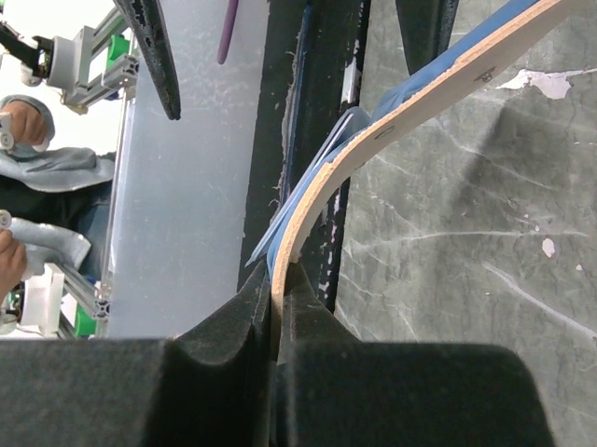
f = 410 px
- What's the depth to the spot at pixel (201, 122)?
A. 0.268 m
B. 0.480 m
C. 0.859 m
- B.
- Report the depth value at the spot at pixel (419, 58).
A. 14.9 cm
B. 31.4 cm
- A.
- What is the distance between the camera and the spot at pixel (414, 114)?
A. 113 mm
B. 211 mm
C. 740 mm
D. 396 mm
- A.
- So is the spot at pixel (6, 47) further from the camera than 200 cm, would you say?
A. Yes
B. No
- B.
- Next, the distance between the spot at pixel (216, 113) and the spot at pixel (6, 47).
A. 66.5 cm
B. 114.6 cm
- A.
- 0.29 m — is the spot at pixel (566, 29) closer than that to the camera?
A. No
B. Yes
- B.
